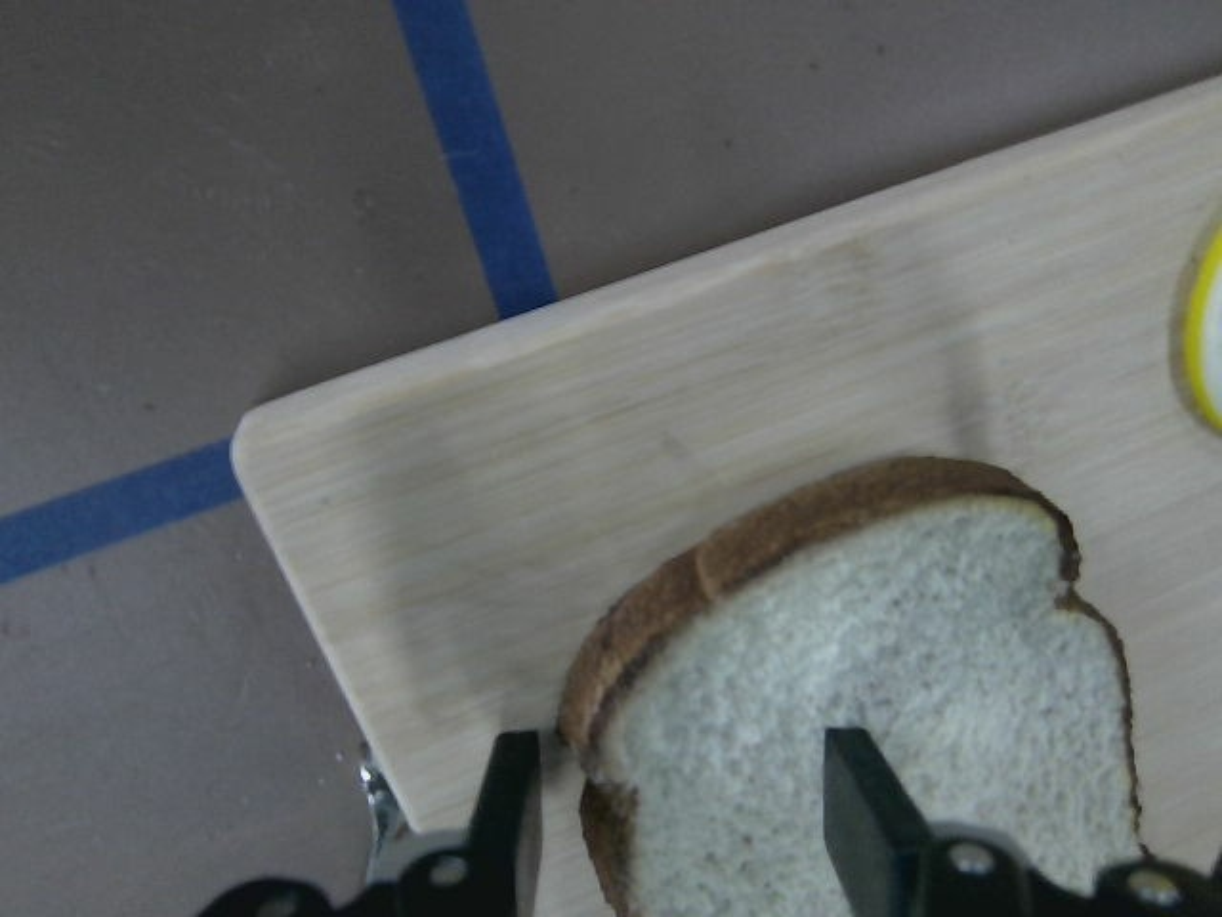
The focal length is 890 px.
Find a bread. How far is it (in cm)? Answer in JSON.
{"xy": [898, 600], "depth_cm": 14.6}
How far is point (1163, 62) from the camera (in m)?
0.154
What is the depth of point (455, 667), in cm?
14.4
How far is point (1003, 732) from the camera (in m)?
0.162
